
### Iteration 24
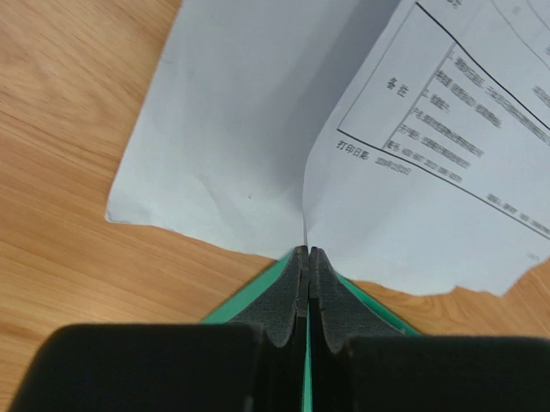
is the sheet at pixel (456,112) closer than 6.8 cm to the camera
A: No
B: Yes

A

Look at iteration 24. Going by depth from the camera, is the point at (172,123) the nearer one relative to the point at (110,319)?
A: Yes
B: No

A

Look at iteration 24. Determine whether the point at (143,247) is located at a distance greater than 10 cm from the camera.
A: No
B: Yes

B


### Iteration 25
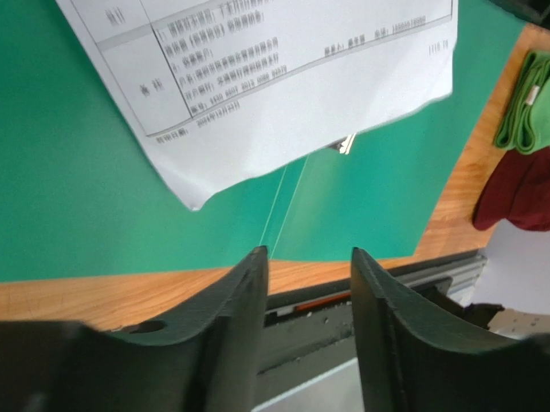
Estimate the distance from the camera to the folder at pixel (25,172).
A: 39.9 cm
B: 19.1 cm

B

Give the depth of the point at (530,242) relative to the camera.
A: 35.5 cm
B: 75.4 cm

B

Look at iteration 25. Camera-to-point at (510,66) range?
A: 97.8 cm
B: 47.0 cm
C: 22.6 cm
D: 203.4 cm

B

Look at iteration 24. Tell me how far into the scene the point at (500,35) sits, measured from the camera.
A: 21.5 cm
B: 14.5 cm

B


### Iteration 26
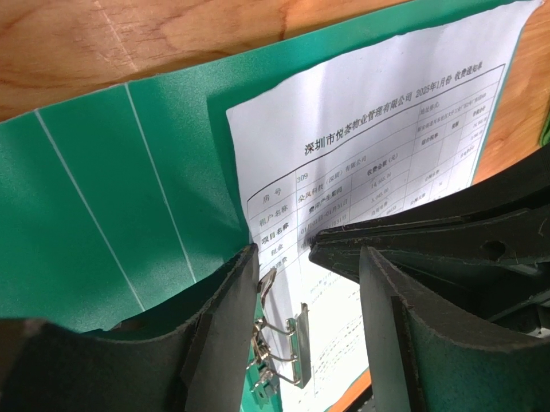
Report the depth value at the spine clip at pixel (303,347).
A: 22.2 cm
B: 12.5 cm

A

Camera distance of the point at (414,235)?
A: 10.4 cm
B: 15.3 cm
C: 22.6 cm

B

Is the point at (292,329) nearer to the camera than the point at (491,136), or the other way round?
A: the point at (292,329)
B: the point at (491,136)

A


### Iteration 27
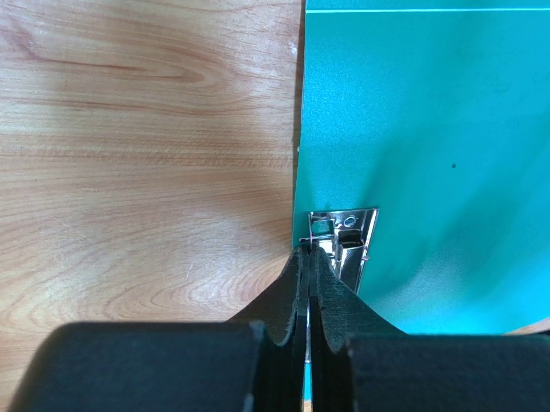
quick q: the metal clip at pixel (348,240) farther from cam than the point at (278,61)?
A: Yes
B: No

A


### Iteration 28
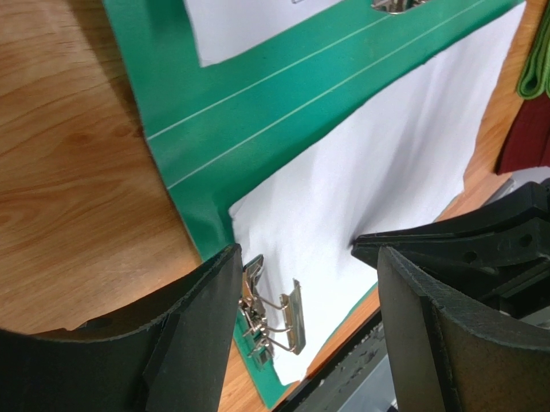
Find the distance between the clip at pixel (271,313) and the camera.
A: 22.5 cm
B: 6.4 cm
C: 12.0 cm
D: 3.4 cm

A

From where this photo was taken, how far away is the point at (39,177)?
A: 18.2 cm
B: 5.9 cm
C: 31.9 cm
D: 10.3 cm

D

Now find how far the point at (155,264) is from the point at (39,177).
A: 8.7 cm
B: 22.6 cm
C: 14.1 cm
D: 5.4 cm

D


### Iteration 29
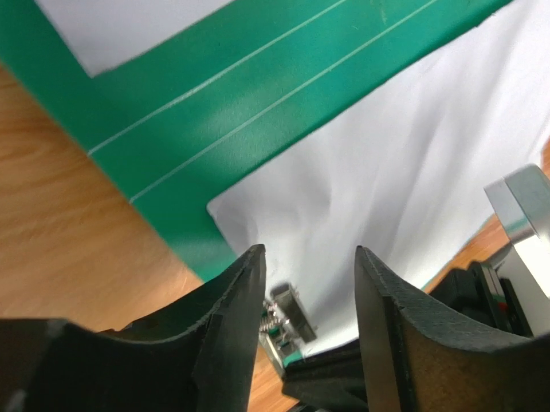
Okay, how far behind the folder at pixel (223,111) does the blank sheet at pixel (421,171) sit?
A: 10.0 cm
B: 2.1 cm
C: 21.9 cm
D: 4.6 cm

A

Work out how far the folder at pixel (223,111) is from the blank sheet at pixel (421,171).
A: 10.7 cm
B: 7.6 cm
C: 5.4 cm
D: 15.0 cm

D

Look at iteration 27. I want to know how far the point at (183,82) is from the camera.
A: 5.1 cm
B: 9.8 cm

B

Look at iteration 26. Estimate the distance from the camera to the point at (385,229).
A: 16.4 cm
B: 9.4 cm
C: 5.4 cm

A

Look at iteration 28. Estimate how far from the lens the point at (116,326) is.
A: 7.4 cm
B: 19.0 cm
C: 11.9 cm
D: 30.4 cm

A

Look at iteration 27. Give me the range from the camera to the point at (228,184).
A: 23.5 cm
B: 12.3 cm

B

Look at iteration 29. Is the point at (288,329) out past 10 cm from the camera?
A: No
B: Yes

B

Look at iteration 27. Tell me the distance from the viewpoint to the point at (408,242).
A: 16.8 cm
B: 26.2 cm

A

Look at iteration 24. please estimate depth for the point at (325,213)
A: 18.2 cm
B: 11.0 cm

A

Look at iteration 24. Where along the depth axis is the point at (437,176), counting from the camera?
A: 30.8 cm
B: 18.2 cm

B

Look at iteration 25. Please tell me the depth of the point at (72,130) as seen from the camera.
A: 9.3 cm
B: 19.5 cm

B

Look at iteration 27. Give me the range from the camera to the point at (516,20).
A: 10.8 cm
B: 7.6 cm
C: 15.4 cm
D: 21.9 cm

A

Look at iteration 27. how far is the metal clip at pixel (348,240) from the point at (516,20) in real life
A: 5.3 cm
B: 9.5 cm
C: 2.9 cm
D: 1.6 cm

B

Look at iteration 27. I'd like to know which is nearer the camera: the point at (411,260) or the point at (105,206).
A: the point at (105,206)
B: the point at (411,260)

A

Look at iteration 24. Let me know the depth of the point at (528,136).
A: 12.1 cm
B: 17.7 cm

B

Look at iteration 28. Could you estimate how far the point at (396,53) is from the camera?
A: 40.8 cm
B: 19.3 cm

B

